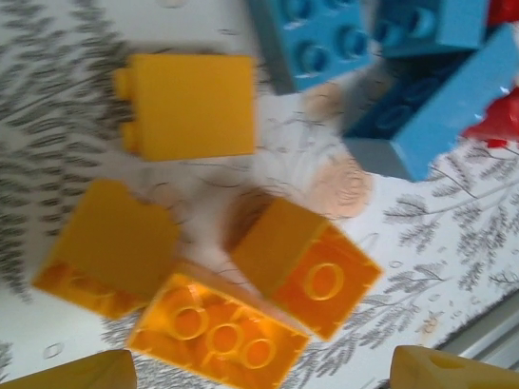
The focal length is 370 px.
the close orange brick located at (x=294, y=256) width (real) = 3.0 centimetres.
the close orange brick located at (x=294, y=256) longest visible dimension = 4.7 centimetres.
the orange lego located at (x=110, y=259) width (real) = 3.2 centimetres.
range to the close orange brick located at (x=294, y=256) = 11.4 centimetres.
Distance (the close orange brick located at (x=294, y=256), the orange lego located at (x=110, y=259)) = 5.4 centimetres.
